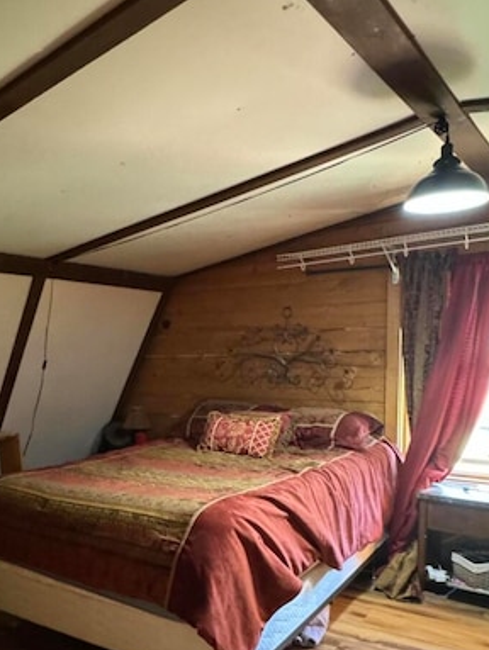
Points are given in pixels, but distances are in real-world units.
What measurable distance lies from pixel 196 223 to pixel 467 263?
1.52 meters

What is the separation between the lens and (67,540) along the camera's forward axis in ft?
6.91

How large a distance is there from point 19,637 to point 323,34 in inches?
106

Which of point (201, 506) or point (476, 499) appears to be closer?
point (201, 506)

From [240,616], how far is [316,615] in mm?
881

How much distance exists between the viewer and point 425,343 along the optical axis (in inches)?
133

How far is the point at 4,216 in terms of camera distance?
2590 mm

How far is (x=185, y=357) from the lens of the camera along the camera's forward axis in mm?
4304

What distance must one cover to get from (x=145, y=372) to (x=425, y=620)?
2.73 metres

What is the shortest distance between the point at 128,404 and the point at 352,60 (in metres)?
3.24

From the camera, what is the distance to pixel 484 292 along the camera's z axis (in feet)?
10.7

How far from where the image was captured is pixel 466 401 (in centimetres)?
324

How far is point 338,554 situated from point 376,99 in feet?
5.98

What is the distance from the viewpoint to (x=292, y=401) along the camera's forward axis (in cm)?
382

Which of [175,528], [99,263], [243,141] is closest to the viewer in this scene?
[175,528]

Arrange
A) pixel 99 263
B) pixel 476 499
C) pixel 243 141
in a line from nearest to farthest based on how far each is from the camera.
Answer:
pixel 243 141 < pixel 476 499 < pixel 99 263

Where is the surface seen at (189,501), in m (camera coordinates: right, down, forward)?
(-0.23, 0.72, 2.14)

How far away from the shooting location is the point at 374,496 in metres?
3.00

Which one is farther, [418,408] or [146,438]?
[146,438]

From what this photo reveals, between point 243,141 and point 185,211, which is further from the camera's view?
point 185,211

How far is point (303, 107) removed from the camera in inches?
87.3

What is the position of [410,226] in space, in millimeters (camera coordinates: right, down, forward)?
(961, -524, 3607)

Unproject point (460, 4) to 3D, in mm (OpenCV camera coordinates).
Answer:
(540, -785, 1687)
